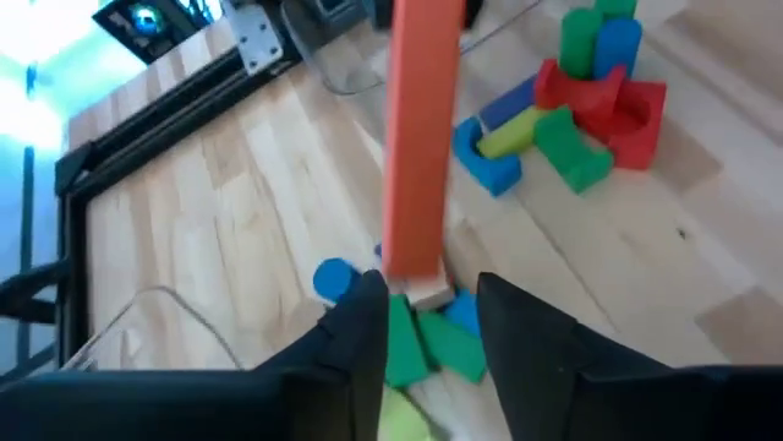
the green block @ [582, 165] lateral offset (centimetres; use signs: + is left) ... -13
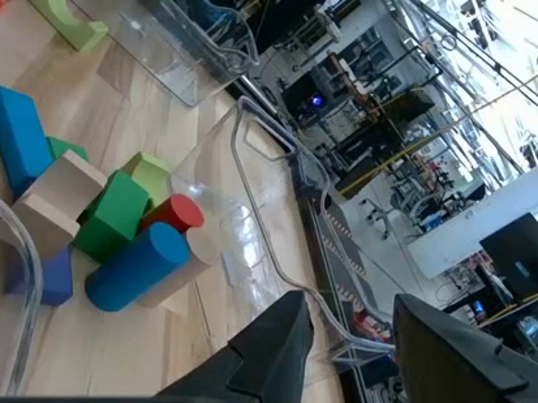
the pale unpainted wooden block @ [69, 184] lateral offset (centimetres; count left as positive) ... 16
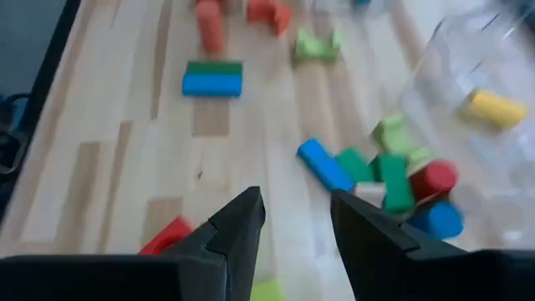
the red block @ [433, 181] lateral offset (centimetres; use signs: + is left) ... -14
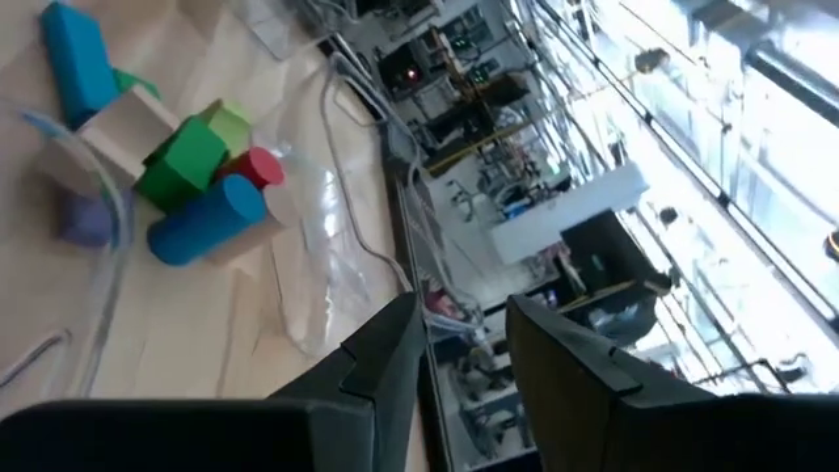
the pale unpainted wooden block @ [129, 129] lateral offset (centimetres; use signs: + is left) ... 17
